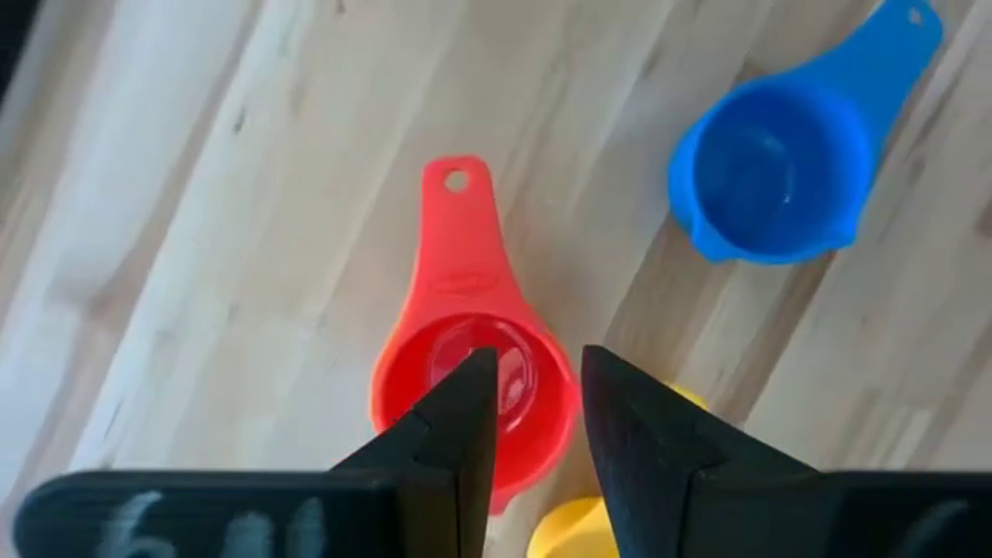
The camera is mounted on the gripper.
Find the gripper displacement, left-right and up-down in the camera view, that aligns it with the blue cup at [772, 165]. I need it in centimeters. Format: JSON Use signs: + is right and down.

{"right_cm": 12.4, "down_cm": -2.6}

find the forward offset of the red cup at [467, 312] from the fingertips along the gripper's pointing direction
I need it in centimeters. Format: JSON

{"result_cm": 8.8}

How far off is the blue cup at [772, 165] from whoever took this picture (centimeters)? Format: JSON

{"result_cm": 24.6}

